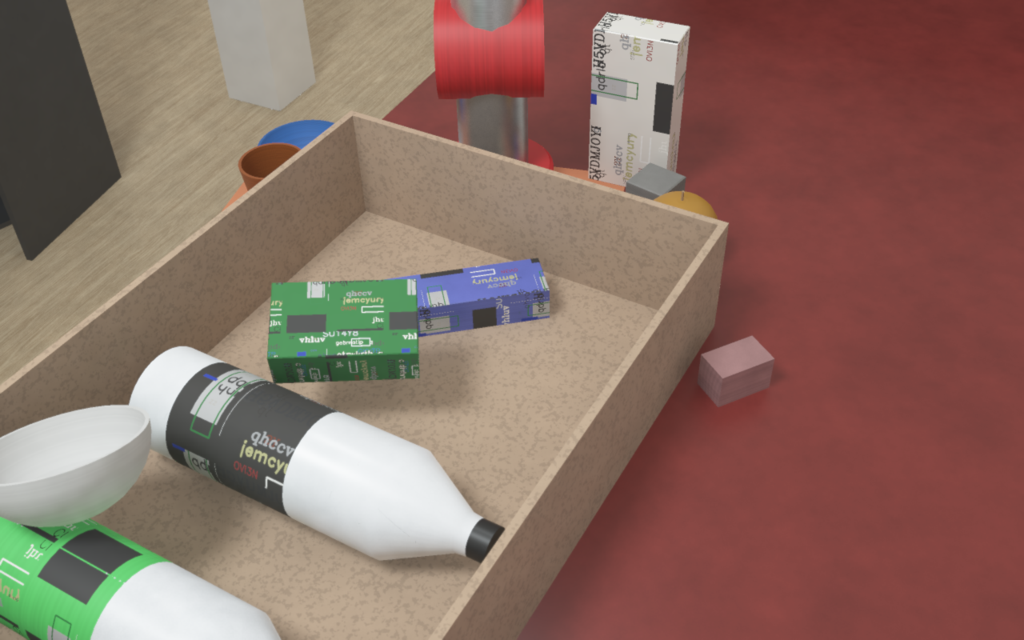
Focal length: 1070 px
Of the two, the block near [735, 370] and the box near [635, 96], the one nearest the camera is the block.
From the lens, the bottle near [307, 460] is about 78 centimetres away.
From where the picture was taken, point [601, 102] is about 112 centimetres away.
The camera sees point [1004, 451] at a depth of 88 centimetres.
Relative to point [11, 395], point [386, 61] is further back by 211 centimetres.
